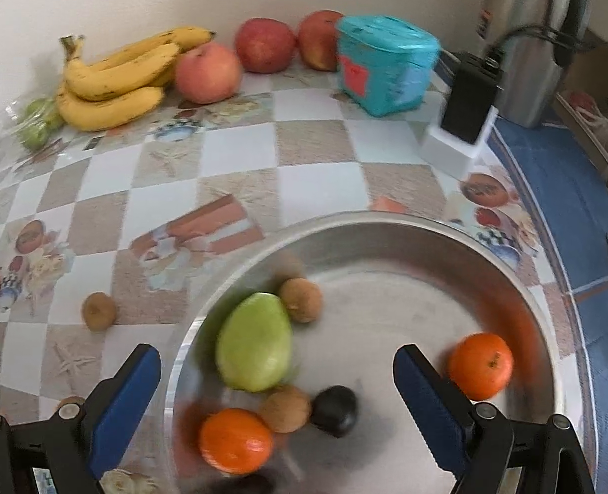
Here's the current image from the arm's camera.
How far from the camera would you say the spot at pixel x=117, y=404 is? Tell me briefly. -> About 68 mm.
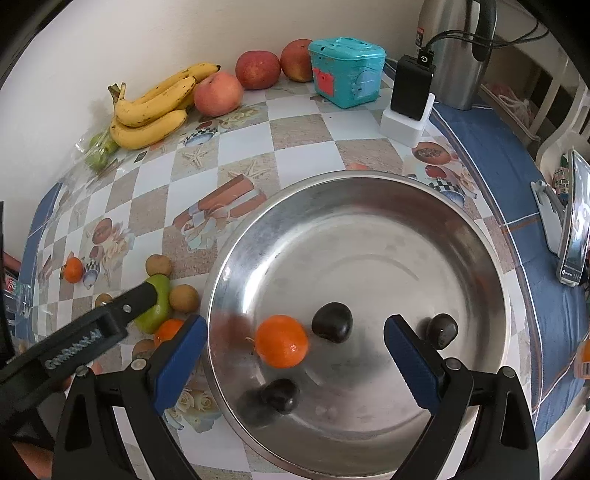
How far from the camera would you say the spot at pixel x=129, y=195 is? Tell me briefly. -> About 246 mm.
